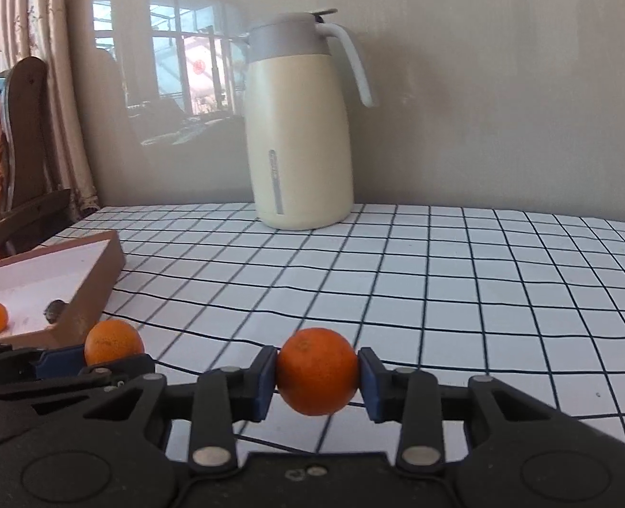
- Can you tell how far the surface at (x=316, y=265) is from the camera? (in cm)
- 36.0 cm
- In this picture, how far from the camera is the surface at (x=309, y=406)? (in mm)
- 123 mm
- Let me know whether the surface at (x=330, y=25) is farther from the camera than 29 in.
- no
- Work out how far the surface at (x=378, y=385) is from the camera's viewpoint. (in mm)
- 98 mm
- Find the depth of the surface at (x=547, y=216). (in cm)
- 42.1 cm
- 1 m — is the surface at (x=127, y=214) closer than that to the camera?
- yes
